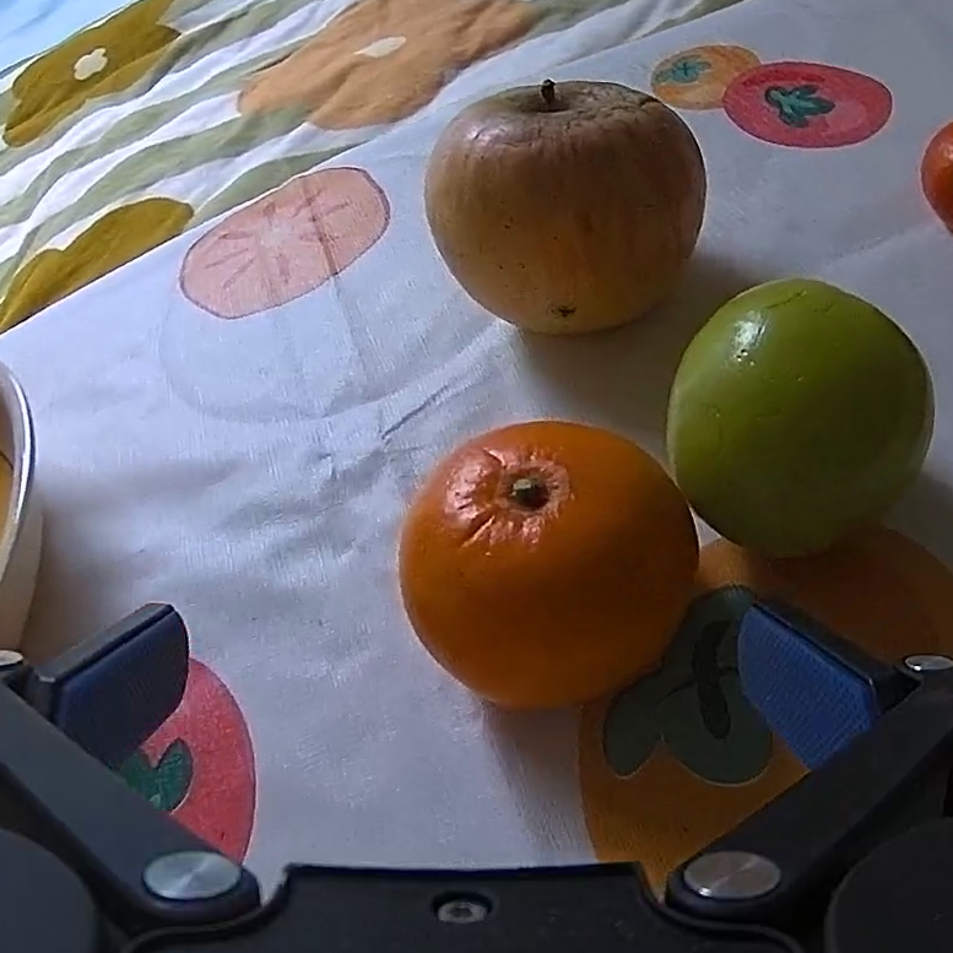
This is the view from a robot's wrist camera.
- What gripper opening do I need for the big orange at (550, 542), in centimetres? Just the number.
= 5.6
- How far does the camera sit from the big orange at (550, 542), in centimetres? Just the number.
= 15.9
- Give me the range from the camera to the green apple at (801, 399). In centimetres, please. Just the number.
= 16.1
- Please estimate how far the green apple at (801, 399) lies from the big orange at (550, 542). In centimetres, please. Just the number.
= 5.4
